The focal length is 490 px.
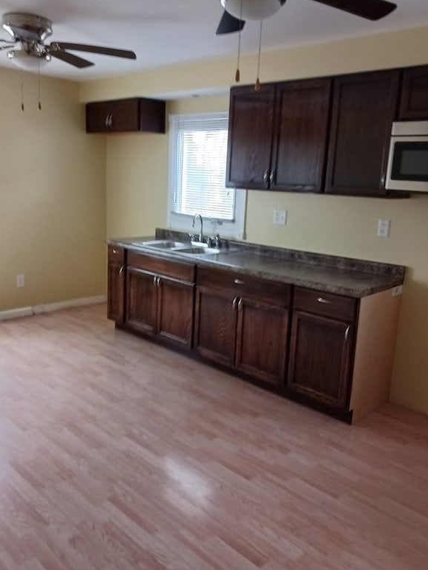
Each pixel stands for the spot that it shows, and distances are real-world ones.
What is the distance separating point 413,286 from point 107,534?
238 cm

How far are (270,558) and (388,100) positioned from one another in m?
2.56

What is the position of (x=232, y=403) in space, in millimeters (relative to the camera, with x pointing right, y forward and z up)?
(126, 3383, -812)

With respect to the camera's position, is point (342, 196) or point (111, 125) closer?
point (342, 196)

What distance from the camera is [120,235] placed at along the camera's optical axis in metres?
5.62

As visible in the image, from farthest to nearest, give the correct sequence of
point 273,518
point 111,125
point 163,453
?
1. point 111,125
2. point 163,453
3. point 273,518

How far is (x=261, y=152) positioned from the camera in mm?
3661

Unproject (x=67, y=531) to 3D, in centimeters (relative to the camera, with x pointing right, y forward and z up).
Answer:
(-62, 211, -105)

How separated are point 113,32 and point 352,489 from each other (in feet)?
10.2

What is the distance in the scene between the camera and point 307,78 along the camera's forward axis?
335 centimetres

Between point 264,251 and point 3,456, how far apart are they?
2.45 meters

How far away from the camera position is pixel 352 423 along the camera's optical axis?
10.4 feet

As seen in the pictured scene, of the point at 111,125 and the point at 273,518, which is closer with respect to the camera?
the point at 273,518

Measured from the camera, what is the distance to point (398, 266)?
3322 mm

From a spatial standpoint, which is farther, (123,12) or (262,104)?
(262,104)

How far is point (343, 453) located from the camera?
2.83 meters

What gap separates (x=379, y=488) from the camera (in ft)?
8.29

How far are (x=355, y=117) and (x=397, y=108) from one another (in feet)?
0.92

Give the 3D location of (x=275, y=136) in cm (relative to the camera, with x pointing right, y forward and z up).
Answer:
(45, 356, 108)

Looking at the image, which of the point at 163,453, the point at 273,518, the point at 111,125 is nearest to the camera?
the point at 273,518

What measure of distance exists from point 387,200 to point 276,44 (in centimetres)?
133

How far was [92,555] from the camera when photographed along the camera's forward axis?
6.52ft

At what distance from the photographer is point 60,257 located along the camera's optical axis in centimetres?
540
